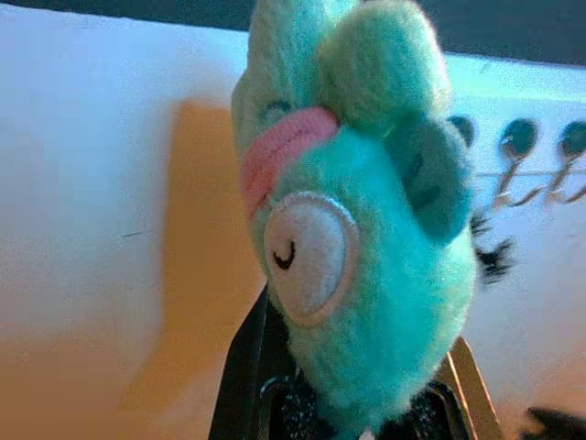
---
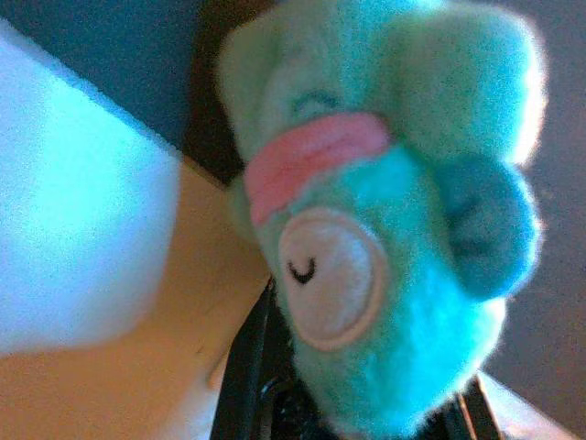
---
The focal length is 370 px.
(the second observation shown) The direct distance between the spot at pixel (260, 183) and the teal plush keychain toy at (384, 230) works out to 0.023m.
